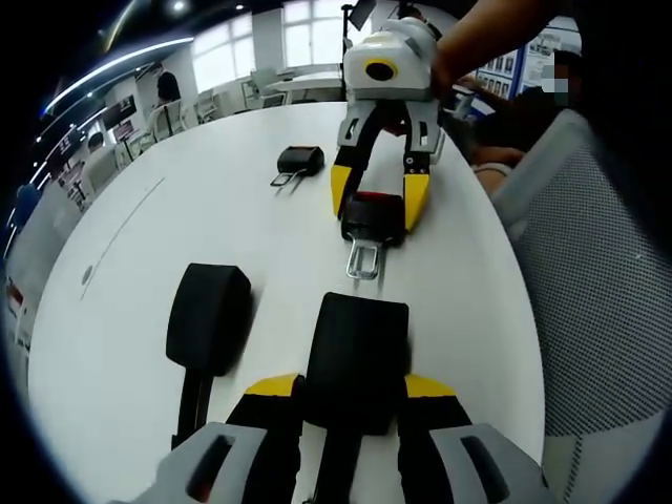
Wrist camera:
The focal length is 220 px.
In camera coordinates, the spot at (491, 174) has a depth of 626 millimetres.
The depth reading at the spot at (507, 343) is 130 millimetres.
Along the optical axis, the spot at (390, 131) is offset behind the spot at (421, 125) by 59 millimetres.
